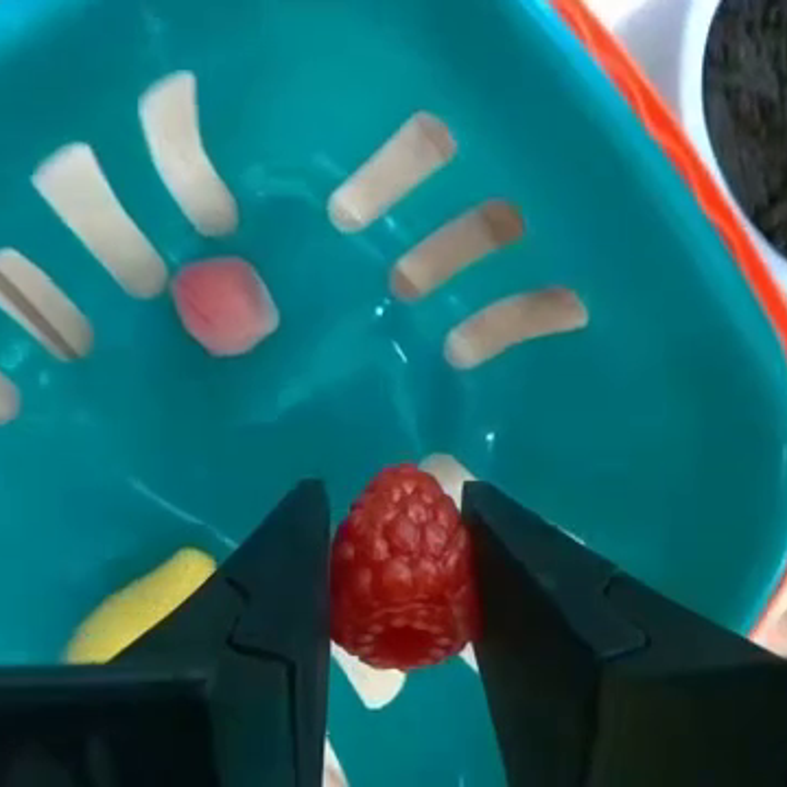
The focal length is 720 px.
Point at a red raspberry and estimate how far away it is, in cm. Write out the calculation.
Position in the image: (403, 573)
Edges: (403, 464), (403, 672)
Apparent size = 672 - 464 = 208 px
Actual size ≈ 2.8 cm
Depth = focal length · actual size / apparent size = 720 · 2.8 / 208 = 9.7 cm
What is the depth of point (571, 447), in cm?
20.1
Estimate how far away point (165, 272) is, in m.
0.196
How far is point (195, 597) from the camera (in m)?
0.070
